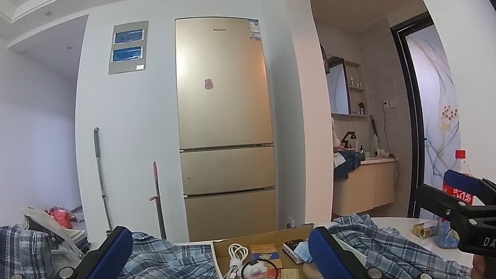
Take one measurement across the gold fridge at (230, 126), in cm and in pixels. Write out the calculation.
Real size ≈ 51.0 cm
Edges: (179, 130), (270, 123)
Size in pixels = sqrt((270 - 179)^2 + (130 - 123)^2) = 91 px
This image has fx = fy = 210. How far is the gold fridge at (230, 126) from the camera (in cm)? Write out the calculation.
Distance from the camera = focal length * real size / size in pixels = 210 * 51.0 / 91 = 117.7 cm
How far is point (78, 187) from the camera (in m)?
3.051
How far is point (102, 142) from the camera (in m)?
1.496
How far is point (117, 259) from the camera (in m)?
0.082
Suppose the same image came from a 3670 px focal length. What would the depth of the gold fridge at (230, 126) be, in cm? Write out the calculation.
Distance from the camera = focal length * real size / size in pixels = 3670 * 51.0 / 91 = 2056.8 cm
